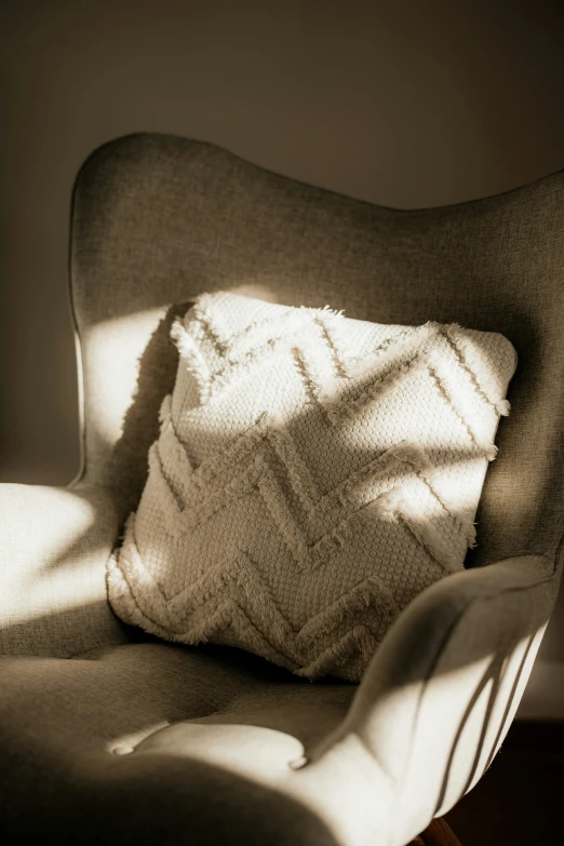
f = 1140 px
The picture puts the white throw pillow at a depth of 4.5 ft.
A straight line from the white throw pillow at pixel [309, 481] to the spot at pixel [561, 515] would be 1.0 ft long.
The spot at pixel [407, 251] is more remote from the camera than the spot at pixel [532, 509] by 0.8 ft.
Judging by eye, the spot at pixel [561, 515] is 4.3 ft from the camera.
The distance from the camera to the spot at pixel [496, 347] is 4.5 ft.
A straight line from the spot at pixel [532, 509] to the spot at pixel [496, 347] would be 0.6 ft long.
